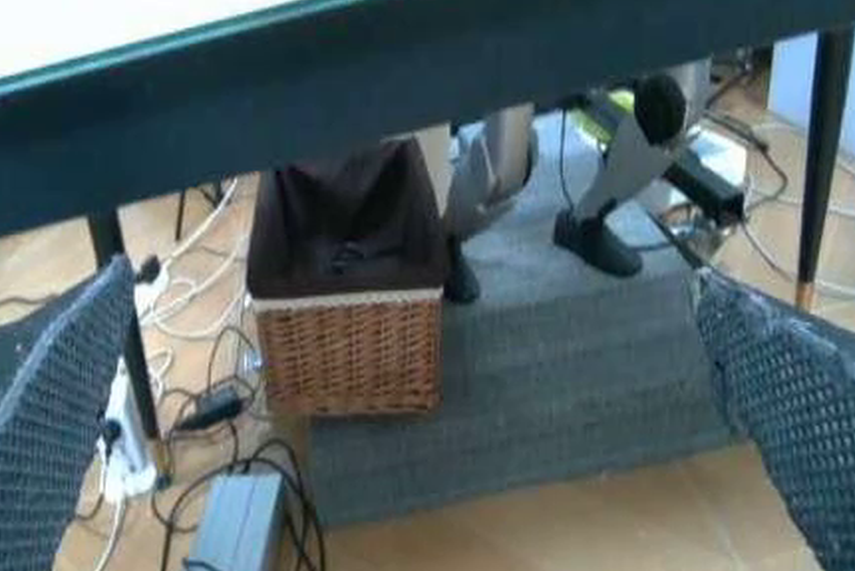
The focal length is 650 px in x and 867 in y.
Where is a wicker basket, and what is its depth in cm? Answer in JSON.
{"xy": [358, 355], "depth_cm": 104.4}
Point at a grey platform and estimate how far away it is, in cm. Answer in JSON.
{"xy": [575, 375], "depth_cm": 109.0}
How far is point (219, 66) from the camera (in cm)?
21.2
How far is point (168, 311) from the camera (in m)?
1.705
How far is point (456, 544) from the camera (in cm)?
102.5
